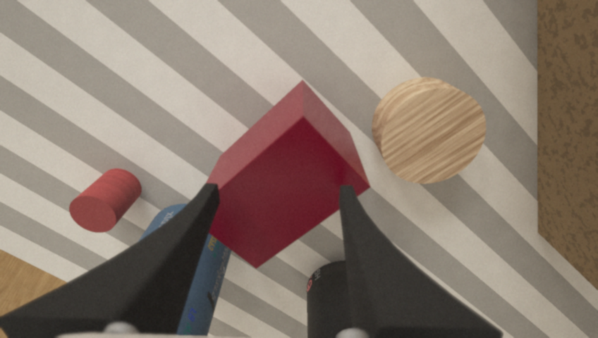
**i need the depth for the block located at <283, 177>
A) 5.7 centimeters
B) 25.3 centimeters
C) 2.7 centimeters
D) 12.0 centimeters**
D)

**In this picture, how far from the camera is the cylinder located at <428, 129>?
A) 6.0 centimeters
B) 23.7 centimeters
C) 9.4 centimeters
D) 15.0 centimeters**
D)

**What's the range from the camera to the spot at <133, 13>?
A) 9.3 centimeters
B) 14.8 centimeters**
B)

**camera to the spot at <541, 232> distance pls
A) 42.4 centimeters
B) 20.1 centimeters**
B)

**Give me the depth of the spot at <374, 40>.
A) 23.2 centimeters
B) 15.3 centimeters**
B)

**depth from camera for the spot at <534, 241>
A) 21.0 centimeters
B) 42.1 centimeters
C) 10.5 centimeters**
A)

